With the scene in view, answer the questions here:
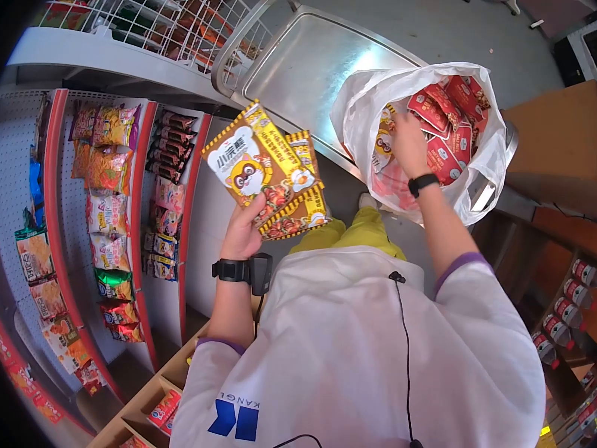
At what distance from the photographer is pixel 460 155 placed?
1.431 ft

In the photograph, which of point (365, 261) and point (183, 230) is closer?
point (365, 261)

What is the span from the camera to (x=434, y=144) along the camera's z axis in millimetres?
465

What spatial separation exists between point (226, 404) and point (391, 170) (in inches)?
22.58

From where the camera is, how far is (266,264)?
360mm

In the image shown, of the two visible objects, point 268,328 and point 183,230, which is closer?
point 268,328

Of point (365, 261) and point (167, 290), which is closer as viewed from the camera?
point (365, 261)

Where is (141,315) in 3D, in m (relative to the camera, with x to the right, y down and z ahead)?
(-0.674, 0.382, 0.742)

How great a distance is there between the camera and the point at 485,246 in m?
0.922

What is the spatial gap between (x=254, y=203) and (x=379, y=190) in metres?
0.276

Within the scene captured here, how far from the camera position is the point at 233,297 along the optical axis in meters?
0.350

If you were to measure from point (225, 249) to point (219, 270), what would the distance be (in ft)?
0.119

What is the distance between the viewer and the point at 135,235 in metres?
0.633

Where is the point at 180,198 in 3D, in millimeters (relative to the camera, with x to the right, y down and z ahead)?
(-490, -104, 854)

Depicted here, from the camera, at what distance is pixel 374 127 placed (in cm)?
34.4

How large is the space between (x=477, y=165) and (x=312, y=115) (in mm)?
949

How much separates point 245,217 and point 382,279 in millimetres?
214

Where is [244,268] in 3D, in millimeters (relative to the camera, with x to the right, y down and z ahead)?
(-91, 74, 370)

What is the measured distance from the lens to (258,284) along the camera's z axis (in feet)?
1.195

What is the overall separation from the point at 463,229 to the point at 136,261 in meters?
0.917

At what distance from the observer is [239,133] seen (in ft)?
1.055
